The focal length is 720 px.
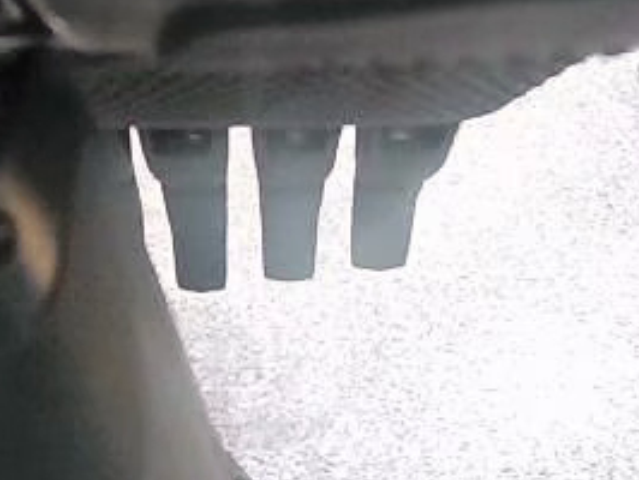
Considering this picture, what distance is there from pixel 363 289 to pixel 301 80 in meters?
0.544

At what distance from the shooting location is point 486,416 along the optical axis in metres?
0.590

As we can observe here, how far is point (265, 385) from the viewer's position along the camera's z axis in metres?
0.572

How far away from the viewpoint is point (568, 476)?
1.918 feet

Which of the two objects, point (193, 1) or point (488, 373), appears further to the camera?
point (488, 373)

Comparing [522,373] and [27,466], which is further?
[522,373]

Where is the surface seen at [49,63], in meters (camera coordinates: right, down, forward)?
(-0.022, -0.015, 0.060)

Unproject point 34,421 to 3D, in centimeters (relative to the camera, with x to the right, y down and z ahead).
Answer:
(-2.4, 1.5, 5.7)

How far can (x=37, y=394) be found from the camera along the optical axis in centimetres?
5.7

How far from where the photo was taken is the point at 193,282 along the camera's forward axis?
130mm

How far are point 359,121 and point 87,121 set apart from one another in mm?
30

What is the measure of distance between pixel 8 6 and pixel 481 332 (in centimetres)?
58.6

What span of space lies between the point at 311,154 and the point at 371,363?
50.1cm

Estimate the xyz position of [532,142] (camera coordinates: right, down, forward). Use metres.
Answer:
(0.182, -0.082, 0.675)

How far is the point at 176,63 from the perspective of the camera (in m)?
0.063

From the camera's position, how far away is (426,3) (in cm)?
5.7

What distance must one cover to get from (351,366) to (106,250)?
53.6cm

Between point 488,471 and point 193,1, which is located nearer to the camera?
point 193,1

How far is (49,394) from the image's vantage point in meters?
0.058

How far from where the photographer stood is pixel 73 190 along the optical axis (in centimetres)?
5.9
